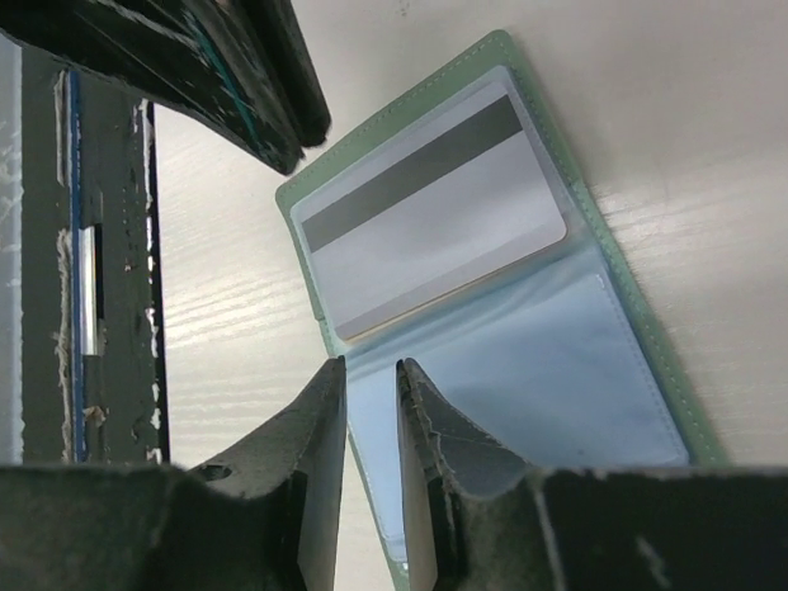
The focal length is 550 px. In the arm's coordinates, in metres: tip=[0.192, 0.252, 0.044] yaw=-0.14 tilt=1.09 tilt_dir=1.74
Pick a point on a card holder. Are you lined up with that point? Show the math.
Card holder: pixel (470, 278)
Going straight down, the gripper lands at: (428, 368)
Offset right in the image ≈ 0.016 m
Offset up in the image ≈ 0.030 m
Image right, in the arm's axes = (cos(yaw), sin(yaw)) = (cos(-0.14), sin(-0.14)) = (0.990, -0.140)
Image up, in the arm's axes = (-sin(yaw), cos(yaw)) = (0.140, 0.990)
Move = offset right × image right + offset up × image up = 0.016 × (0.990, -0.140) + 0.030 × (0.140, 0.990) = (0.020, 0.027) m
New position = tip + move = (0.192, 0.252) + (0.020, 0.027) = (0.212, 0.279) m
Distance to move = √(0.020² + 0.027²) = 0.034 m
Lined up (within 0.02 m)? 0.034 ≥ 0.02, so no
